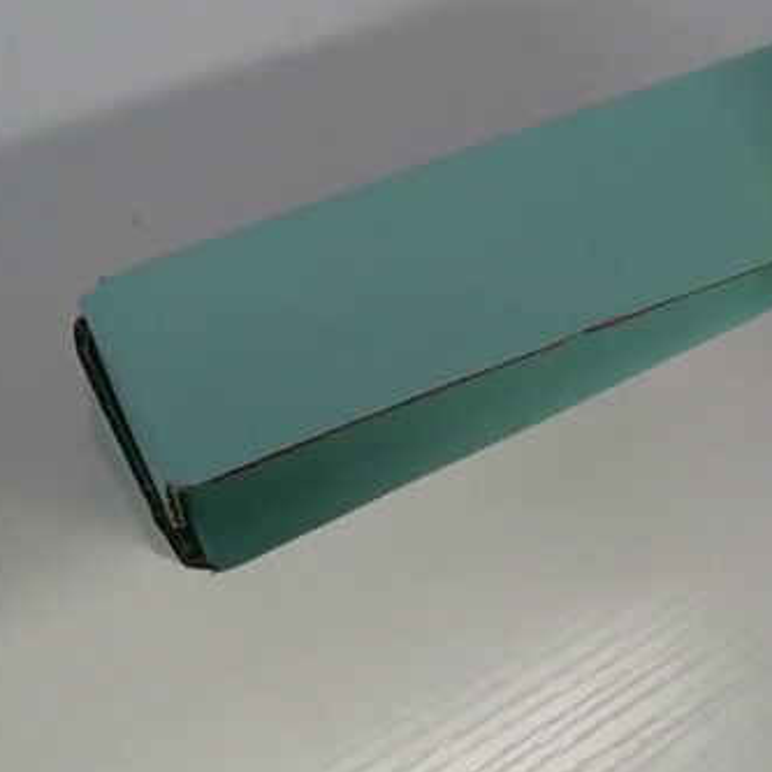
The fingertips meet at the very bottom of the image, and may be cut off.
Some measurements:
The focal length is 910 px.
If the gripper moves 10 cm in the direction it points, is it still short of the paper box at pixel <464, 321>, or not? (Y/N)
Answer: N
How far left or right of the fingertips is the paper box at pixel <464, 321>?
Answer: right 1.0 cm
